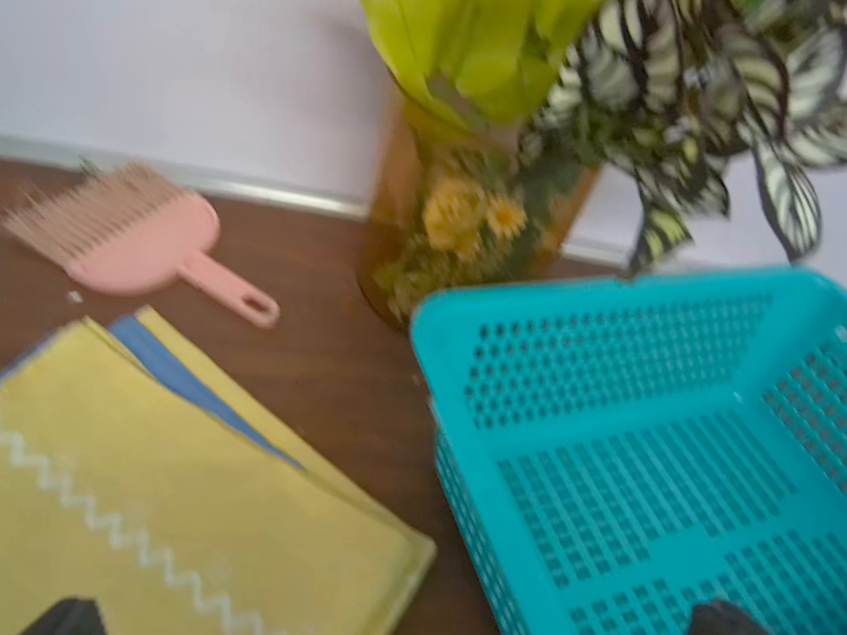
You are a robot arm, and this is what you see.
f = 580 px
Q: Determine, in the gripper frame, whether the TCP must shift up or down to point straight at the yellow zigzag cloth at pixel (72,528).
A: Down.
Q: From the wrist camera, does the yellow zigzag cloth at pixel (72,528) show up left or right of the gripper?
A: Left.
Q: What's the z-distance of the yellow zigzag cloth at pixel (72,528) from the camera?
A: 28.3 cm.
